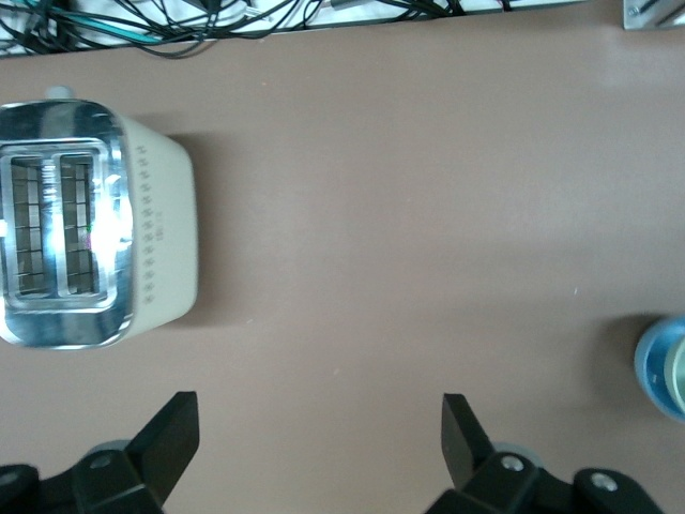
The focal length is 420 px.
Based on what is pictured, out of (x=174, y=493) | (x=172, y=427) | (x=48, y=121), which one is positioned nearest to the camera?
(x=172, y=427)

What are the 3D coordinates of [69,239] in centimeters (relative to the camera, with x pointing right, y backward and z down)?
(-28.5, -42.3, -2.3)

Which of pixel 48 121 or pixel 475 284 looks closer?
pixel 48 121

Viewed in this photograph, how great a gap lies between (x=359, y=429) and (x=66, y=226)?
43.5 cm

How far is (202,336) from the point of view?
23.03 inches

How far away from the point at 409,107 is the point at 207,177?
0.957ft

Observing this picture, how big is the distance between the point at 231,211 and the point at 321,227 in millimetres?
127

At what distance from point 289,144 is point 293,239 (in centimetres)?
13.0

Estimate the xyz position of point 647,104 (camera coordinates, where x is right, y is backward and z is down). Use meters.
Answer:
(0.389, -0.531, -0.203)

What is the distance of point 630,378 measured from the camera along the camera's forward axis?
549 millimetres

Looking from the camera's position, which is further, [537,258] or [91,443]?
[91,443]

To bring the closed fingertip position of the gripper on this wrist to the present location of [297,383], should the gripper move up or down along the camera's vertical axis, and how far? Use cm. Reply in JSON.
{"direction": "down", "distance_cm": 10.8}

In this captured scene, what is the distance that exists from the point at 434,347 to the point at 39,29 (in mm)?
695

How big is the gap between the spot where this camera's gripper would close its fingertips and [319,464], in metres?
0.47

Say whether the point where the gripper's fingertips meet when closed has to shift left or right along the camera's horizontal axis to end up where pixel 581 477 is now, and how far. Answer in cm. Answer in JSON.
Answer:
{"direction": "right", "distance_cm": 6.7}

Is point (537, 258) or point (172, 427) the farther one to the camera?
point (537, 258)

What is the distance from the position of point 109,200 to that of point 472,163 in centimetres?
43.2

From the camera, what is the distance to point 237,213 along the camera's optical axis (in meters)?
0.57

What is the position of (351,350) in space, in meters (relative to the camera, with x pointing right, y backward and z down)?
(0.008, -0.571, 0.123)

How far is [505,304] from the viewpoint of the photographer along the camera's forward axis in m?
0.56

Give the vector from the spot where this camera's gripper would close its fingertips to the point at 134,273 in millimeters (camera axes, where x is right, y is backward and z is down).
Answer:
(-201, -248, -50)

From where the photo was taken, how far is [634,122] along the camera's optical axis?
53.4cm

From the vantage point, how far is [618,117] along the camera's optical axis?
0.54 meters

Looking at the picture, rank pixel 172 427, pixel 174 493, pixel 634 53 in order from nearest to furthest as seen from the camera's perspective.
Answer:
pixel 172 427 < pixel 634 53 < pixel 174 493

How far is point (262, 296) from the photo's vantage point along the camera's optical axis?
1.891 ft

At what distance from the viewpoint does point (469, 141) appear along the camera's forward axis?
1.802 ft

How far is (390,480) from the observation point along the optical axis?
0.58m
